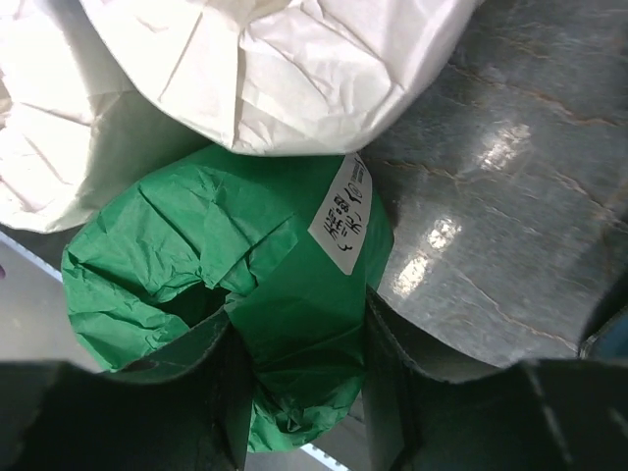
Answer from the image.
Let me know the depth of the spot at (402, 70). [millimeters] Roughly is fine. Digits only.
89

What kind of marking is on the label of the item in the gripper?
Black printed text

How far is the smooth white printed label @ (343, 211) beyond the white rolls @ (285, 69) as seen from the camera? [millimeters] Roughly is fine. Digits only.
37

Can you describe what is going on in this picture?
A dark gripper is holding a roll-shaped item wrapped in crinkled green paper, with a white printed label on its side. Similar items in white paper sit right beside it. They are over a shiny dark grey surface with pale veins.

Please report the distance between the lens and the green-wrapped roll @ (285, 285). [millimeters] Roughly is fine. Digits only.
108

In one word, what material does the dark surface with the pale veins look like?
Marble

